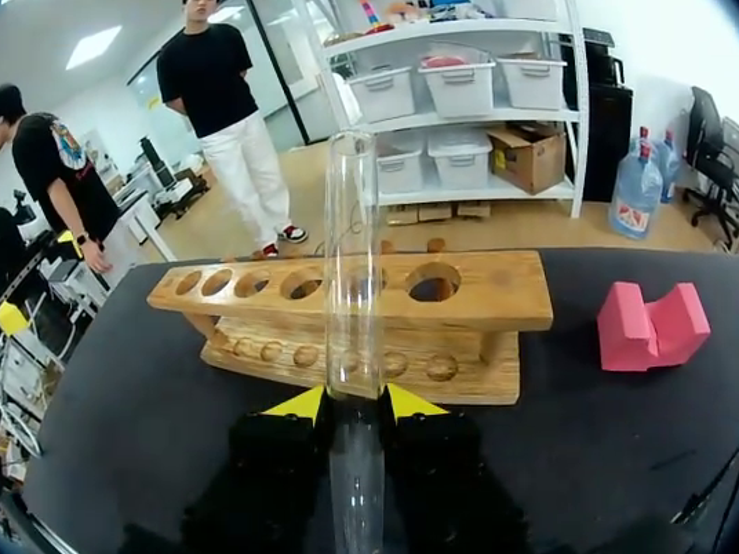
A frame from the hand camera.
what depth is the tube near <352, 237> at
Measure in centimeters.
Roughly 11.1 centimeters.
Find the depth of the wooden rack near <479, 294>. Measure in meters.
Roughly 0.100 meters.
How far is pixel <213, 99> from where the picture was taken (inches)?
Roughly 41.0 inches.
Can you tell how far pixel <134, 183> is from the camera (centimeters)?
Roughly 312.3 centimeters.
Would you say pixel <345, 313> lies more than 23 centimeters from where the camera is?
Nope.
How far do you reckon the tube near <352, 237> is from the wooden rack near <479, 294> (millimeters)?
Roughly 52 millimeters.
